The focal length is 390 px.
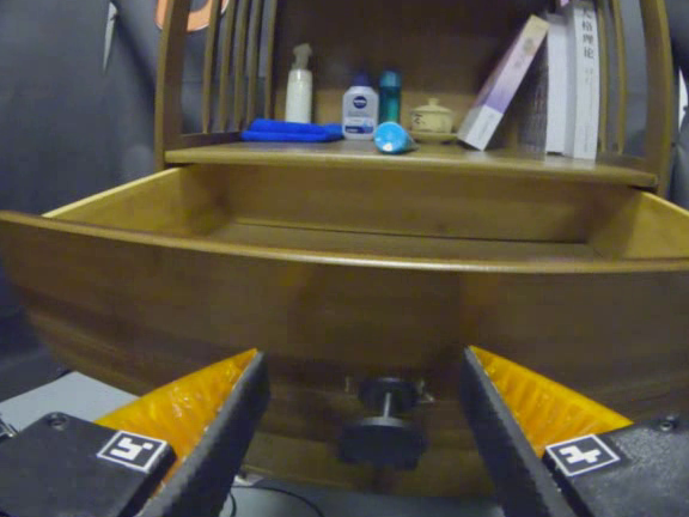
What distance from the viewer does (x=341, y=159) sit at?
0.34 meters

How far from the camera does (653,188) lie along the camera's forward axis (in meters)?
0.29

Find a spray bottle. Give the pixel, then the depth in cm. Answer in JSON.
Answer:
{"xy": [300, 86], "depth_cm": 59.4}

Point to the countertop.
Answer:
(543, 162)

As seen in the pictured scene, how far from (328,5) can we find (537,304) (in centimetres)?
71.1

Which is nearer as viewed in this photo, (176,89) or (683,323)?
(683,323)

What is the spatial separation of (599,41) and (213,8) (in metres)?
0.54

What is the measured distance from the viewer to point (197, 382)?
4.74 inches

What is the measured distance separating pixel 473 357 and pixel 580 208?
15.24 inches

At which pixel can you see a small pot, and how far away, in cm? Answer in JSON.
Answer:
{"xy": [433, 121], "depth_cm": 54.5}

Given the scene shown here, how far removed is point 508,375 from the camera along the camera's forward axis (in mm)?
122

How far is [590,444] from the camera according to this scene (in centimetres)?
6.6

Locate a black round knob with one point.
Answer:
(382, 426)

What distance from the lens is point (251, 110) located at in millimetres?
578

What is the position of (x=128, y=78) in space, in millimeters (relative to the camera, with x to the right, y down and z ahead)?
(-699, -608, 937)

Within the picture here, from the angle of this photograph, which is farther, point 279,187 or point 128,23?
point 128,23

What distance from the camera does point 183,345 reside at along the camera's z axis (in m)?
0.17

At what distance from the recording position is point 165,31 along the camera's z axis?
31.6 cm

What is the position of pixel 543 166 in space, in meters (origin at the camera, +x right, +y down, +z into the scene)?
(0.185, -0.093, 0.314)

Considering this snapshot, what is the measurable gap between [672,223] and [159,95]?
0.53 m

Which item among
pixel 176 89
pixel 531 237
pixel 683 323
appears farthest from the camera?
pixel 531 237
